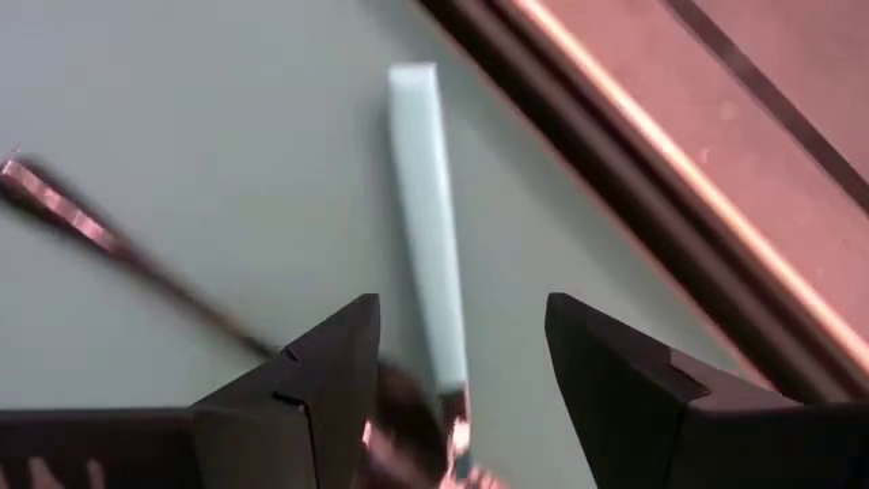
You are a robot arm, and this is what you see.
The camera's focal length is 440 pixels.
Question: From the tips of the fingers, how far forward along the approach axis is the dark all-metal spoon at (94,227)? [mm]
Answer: Roughly 45 mm

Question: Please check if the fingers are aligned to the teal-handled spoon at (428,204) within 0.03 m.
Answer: Yes

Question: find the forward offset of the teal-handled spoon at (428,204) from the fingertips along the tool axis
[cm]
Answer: Roughly 5.2 cm

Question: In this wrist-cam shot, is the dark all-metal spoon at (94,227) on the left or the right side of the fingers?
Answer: Left

